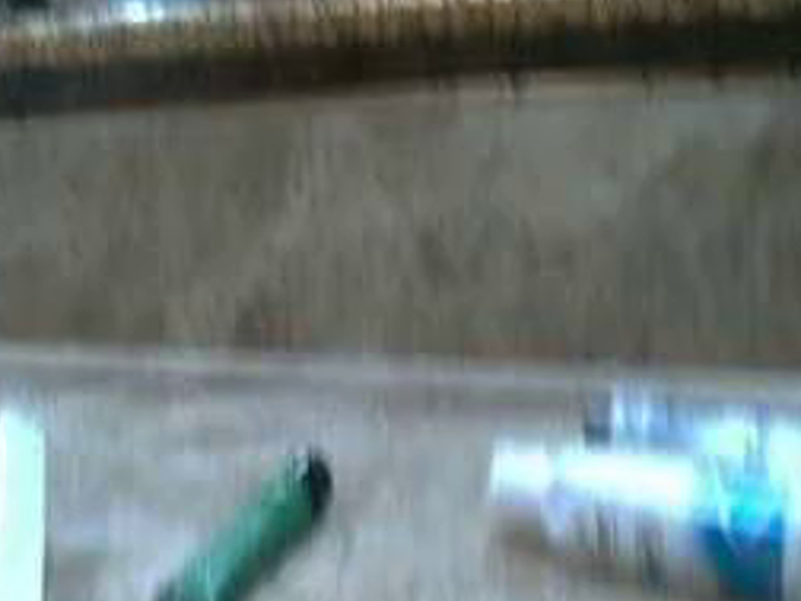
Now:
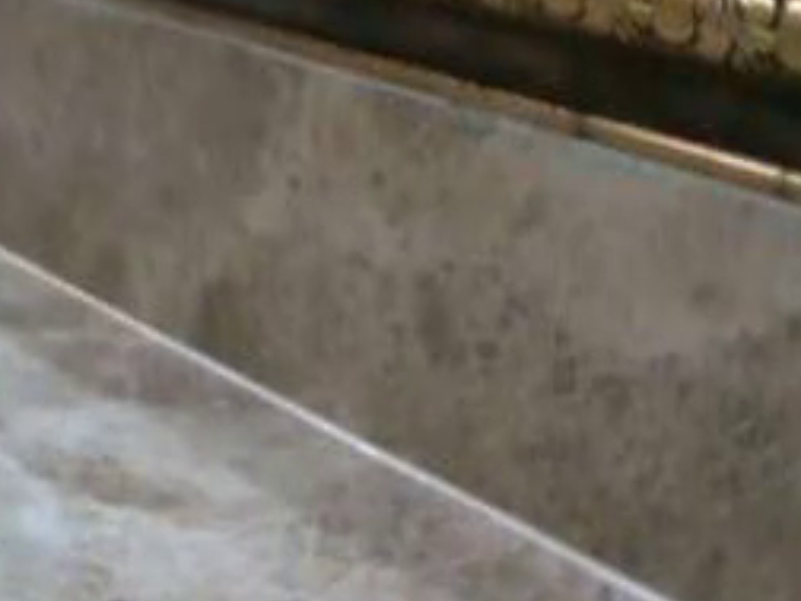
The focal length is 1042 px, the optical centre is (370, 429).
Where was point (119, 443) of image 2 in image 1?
[214, 420]
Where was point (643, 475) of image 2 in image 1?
[592, 300]
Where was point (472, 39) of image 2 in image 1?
[441, 61]
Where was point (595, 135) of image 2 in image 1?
[531, 96]
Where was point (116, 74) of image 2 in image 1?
[149, 172]
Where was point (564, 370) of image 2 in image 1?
[530, 257]
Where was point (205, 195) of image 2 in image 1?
[237, 236]
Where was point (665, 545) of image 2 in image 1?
[613, 340]
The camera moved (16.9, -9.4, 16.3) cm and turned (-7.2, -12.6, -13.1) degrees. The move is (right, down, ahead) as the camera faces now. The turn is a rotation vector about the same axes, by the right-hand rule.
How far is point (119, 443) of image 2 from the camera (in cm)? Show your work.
Match in image 1: (214, 420)
Lens distortion: small
Corrected for the turn = (214, 420) rotated by (7.2, 12.6, 13.1) degrees = (463, 280)
Parallax in x = 463 − 119 = 344 px
Pixels from centre = 463 − 370 = 93 px
Depth = (focal length × move right − pixels from centre × move ahead) / parallax = (1042 × 16.9 − 93 × 16.3) / 344 = (17609.8 − 1515.9) / 344 = 16093.9 / 344 = 46.8 cm
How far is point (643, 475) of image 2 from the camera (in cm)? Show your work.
Match in image 1: (592, 300)
Lens distortion: small, but non-square pixels can throw off triangulation
Depth ≈ 37.6 cm
